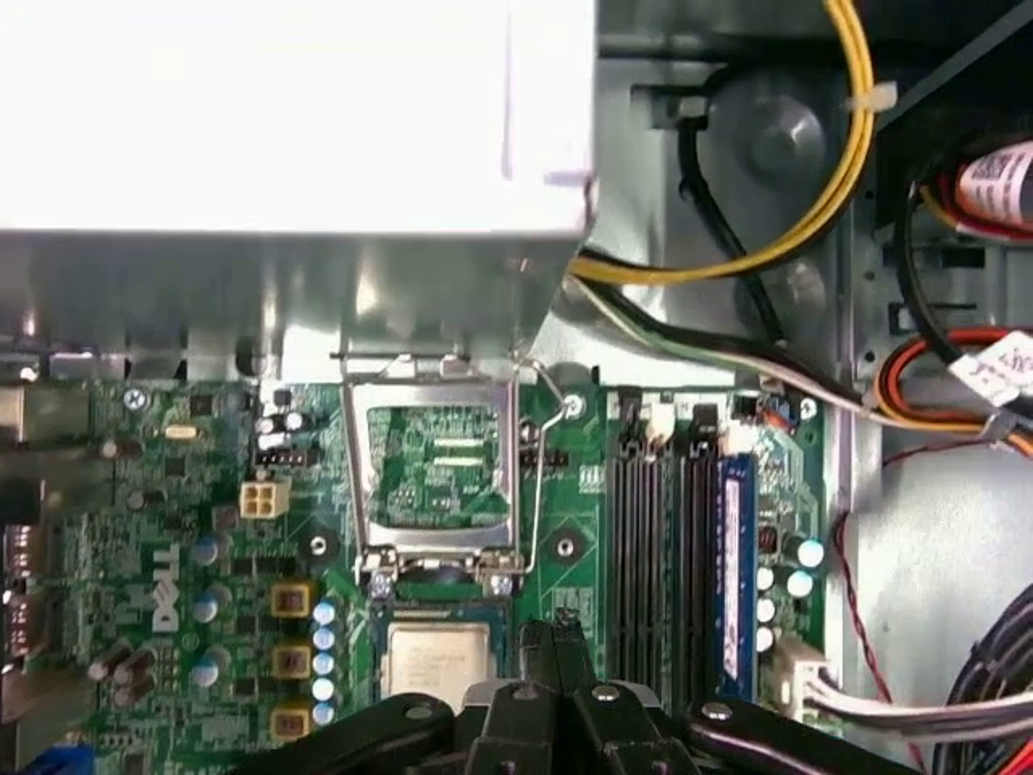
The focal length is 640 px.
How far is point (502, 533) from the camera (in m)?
0.19
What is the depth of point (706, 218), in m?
0.21
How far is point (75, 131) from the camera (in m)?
0.05
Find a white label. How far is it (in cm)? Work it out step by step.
Position in the image: (167, 561)
Edge pixels: (165, 551), (165, 632)
Apparent size = 632 - 551 = 81 px
True size ~ 2.5 cm
Depth = focal length * true size / apparent size = 640 * 2.5 / 81 = 19.8 cm
